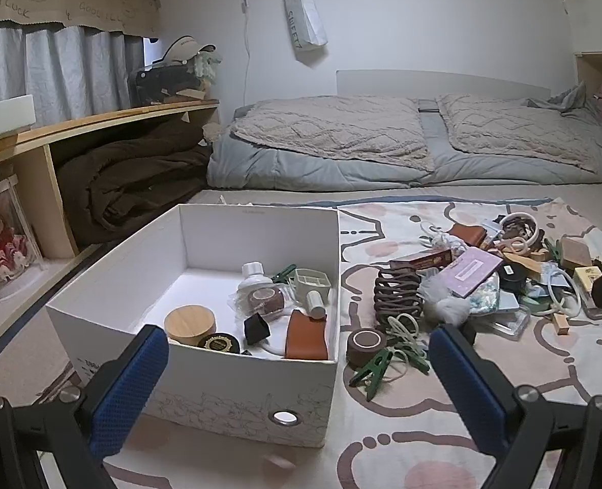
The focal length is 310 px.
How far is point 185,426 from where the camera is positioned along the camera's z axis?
0.248m

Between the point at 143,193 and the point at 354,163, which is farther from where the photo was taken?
the point at 354,163

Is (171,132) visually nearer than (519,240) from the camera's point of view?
No

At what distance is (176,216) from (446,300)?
421 mm

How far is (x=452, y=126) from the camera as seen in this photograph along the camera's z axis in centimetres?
106.4

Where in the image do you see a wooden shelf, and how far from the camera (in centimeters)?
(45,134), 43.3 centimeters

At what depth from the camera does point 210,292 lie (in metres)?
0.467

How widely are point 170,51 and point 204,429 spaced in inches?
54.87

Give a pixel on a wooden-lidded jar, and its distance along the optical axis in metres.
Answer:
(190, 323), 0.369 metres

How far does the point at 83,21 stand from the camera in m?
0.699

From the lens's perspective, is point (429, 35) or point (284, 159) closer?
point (284, 159)

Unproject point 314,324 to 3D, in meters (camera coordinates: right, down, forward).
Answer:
(0.017, 0.099, 0.381)

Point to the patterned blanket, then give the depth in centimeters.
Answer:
(401, 459), 20.9 centimeters

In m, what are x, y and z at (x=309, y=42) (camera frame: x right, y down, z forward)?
(0.038, -0.844, 1.117)

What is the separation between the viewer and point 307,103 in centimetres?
115.3

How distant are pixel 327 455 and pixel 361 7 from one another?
60.83 inches

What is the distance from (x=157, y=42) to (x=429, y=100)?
136.6 centimetres

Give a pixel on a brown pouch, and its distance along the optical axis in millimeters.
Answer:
(307, 341), 342 millimeters

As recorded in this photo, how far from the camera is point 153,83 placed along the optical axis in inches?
44.26

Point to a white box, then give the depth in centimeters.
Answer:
[218,393], 21.5 centimeters

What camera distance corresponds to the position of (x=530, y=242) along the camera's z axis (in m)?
0.433

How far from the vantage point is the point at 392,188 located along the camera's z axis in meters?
0.982
